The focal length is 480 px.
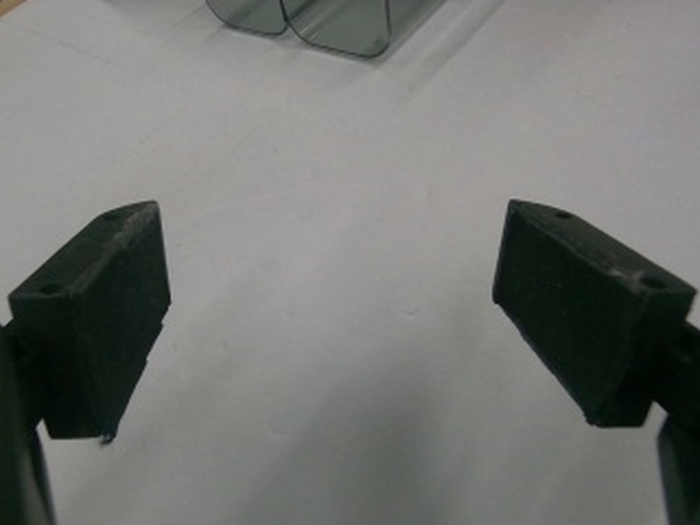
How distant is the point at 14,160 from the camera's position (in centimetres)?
22.0

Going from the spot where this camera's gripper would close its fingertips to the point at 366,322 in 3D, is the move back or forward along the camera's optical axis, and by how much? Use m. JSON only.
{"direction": "forward", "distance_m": 0.037}

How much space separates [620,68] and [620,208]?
0.081 metres

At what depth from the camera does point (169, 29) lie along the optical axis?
28.6cm

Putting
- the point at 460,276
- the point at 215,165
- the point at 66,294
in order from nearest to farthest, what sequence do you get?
the point at 66,294, the point at 460,276, the point at 215,165

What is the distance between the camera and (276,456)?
0.123 meters

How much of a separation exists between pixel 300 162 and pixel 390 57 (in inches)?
3.16

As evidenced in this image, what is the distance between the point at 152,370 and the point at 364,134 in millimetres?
123

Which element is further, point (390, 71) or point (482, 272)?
point (390, 71)

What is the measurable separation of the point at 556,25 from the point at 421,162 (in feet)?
0.369

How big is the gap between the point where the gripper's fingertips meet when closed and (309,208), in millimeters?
70

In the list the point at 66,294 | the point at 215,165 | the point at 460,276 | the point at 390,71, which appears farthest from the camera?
the point at 390,71

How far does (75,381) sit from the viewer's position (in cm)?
7.3

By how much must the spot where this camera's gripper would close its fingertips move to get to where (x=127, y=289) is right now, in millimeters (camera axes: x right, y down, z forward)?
(-37, 10, -21)

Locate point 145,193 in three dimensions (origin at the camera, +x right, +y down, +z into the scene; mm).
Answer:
(-86, -29, 192)

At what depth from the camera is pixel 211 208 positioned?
0.596ft

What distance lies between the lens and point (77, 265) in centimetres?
7.7

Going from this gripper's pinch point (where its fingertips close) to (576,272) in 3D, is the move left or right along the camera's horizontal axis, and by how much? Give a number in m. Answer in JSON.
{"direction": "right", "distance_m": 0.044}

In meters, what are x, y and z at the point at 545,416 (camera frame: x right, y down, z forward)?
(0.049, 0.039, 0.123)

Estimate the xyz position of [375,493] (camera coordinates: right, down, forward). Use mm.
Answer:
(6, 56, 116)

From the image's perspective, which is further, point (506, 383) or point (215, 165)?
point (215, 165)

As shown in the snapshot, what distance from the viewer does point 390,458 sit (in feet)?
0.395

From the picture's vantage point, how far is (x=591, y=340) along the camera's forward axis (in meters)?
0.084

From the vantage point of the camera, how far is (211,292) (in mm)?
157

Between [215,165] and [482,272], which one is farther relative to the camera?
[215,165]

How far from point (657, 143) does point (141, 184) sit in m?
0.199

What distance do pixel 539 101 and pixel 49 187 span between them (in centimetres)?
21.4
